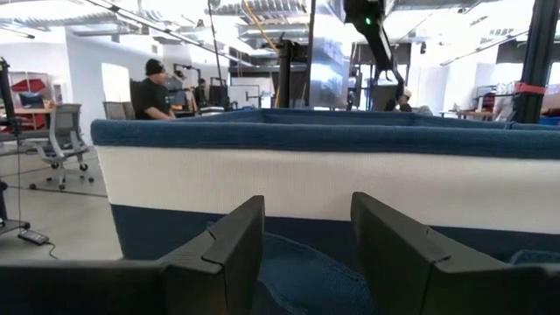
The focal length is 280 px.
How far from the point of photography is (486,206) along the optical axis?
0.129 m

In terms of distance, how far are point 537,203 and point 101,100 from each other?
548.9 cm

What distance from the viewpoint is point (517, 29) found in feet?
12.349

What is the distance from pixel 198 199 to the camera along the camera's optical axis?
0.145 m

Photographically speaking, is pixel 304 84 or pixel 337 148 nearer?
pixel 337 148

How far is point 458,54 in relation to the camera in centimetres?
417.3

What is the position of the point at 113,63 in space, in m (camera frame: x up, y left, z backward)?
(1.617, 2.794, -4.650)

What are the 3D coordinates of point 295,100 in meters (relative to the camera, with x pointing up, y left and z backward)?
(0.259, -0.056, -1.209)

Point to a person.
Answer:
(156, 87)

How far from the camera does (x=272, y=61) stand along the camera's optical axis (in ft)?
15.816

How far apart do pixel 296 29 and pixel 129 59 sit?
9.352 feet

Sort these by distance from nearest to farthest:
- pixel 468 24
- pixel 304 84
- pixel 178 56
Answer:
1. pixel 304 84
2. pixel 468 24
3. pixel 178 56

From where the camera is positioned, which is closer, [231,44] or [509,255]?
[509,255]

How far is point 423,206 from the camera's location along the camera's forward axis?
0.430ft

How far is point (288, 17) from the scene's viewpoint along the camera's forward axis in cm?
435.3

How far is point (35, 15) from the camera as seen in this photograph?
4163mm

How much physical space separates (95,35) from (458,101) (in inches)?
227.22

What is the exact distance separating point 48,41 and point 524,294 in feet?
19.558
